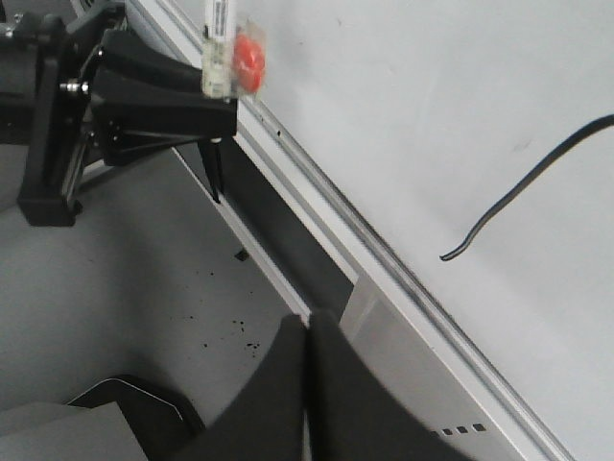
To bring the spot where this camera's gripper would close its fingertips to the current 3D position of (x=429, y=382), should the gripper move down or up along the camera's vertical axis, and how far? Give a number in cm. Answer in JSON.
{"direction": "down", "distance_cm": 11.0}

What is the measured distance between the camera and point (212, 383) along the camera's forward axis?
1.088 metres

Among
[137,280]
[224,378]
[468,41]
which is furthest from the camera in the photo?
[137,280]

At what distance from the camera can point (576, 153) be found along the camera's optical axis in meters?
0.158

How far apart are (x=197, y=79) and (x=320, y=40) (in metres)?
0.069

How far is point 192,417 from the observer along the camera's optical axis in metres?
1.016

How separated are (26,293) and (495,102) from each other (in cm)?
127.9

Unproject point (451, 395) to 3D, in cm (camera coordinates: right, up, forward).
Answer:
(11.5, -14.2, 38.6)

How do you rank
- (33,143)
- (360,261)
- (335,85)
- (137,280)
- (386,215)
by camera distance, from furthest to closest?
1. (137,280)
2. (360,261)
3. (386,215)
4. (335,85)
5. (33,143)

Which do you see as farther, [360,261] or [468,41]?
[360,261]

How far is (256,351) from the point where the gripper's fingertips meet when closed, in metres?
1.061

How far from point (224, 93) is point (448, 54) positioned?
0.114 meters

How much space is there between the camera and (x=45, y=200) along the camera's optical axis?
0.679 ft

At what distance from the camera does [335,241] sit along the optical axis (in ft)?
1.276

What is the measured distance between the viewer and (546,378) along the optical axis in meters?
0.244

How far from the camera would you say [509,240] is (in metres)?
0.209

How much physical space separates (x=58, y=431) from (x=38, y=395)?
0.450m

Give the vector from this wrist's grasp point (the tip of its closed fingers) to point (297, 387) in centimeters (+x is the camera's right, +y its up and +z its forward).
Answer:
(-0.3, 0.4, -3.8)

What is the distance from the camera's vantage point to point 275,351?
91 millimetres

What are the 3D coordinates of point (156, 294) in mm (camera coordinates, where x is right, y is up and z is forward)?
(-388, -186, 1189)

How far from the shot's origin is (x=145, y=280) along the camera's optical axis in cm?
120.4

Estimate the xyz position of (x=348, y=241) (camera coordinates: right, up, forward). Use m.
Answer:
(0.030, -0.017, 0.375)

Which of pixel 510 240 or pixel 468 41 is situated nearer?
pixel 468 41

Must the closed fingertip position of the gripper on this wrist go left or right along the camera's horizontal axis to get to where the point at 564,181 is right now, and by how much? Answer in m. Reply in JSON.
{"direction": "right", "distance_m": 0.089}

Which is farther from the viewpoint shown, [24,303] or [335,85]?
[24,303]

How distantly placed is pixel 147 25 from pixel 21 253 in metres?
0.919

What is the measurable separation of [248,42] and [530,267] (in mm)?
167
